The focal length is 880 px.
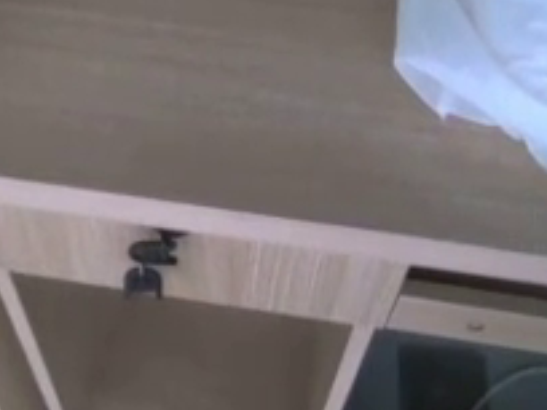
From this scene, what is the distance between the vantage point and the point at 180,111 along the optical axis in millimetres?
507

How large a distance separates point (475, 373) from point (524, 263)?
72.6 cm

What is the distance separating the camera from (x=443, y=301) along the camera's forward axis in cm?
56.2

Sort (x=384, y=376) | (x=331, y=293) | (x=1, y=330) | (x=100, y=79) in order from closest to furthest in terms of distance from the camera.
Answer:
(x=100, y=79), (x=331, y=293), (x=1, y=330), (x=384, y=376)

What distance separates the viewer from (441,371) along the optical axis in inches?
46.09

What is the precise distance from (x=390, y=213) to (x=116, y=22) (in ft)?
0.67

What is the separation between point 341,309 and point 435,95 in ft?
0.51

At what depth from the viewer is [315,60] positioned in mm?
537

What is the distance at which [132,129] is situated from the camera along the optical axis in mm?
497

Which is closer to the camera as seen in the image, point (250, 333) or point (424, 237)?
point (424, 237)

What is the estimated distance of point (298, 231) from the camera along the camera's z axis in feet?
1.57

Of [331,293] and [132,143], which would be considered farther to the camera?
[331,293]

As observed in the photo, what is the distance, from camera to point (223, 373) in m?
1.02

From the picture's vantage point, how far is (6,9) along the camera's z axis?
54.0 cm

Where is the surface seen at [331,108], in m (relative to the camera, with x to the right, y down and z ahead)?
(0.031, -0.054, 0.518)

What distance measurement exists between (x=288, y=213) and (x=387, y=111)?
0.09 metres

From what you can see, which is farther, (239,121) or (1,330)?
(1,330)

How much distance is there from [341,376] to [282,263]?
0.692 feet

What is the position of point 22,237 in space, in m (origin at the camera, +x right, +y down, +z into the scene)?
(-0.156, 0.020, 0.546)

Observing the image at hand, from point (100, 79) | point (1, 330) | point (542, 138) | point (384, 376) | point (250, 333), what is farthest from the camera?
point (384, 376)

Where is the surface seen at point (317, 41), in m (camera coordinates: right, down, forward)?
(0.025, -0.098, 0.546)

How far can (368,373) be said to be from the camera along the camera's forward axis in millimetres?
1162

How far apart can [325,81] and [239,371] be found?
0.57m
